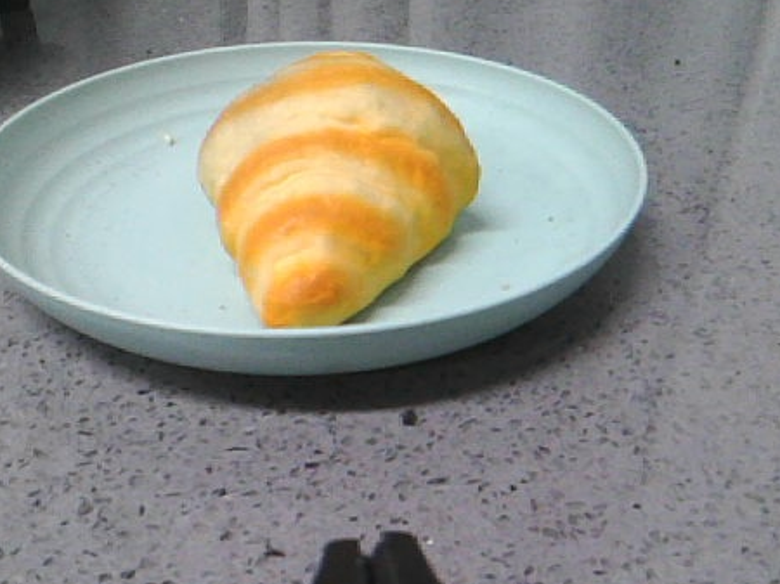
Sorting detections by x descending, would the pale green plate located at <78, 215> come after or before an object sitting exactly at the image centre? after
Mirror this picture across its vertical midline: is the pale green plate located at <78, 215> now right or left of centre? right
